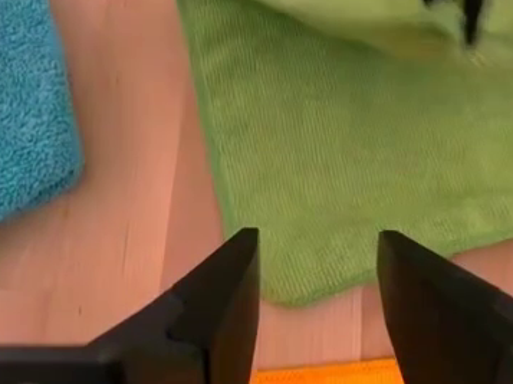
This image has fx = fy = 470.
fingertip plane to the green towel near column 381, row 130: 0.129m
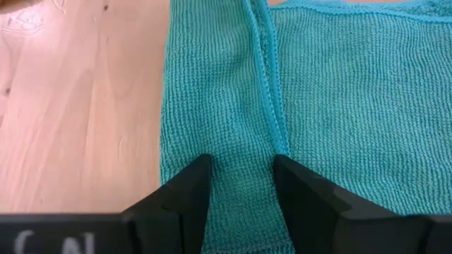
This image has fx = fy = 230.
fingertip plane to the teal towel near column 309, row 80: 0.024m
